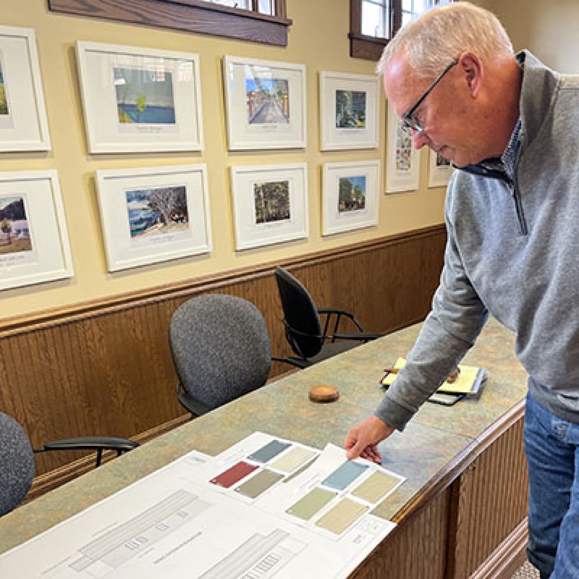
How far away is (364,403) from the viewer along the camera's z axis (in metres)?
1.46

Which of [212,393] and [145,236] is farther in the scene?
[145,236]

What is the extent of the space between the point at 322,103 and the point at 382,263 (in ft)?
4.32

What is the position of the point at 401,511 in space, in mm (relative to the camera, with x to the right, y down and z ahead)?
(225, 446, 1010)

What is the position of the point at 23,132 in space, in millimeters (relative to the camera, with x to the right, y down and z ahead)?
(-1062, -626, 2006)

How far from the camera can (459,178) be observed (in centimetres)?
104

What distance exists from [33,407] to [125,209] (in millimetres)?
976

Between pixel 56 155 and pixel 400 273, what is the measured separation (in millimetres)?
2760

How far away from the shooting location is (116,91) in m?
2.23

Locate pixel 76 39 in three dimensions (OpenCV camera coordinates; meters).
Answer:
(-0.89, -1.04, 2.10)

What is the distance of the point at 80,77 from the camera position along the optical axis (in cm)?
211

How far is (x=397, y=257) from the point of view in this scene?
402cm

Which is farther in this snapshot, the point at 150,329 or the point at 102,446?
the point at 150,329

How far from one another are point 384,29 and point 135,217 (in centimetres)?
243

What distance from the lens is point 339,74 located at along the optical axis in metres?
3.24

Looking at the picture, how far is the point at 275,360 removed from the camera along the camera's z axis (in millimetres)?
2350

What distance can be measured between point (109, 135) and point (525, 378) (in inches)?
76.2

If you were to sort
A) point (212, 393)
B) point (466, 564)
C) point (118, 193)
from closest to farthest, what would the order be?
1. point (466, 564)
2. point (212, 393)
3. point (118, 193)

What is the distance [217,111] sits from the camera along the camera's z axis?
8.68 ft

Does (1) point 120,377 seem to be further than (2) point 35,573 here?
Yes

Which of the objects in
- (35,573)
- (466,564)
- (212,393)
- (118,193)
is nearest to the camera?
(35,573)

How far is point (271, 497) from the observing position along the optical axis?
1072 millimetres

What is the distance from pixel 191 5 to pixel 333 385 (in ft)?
6.39
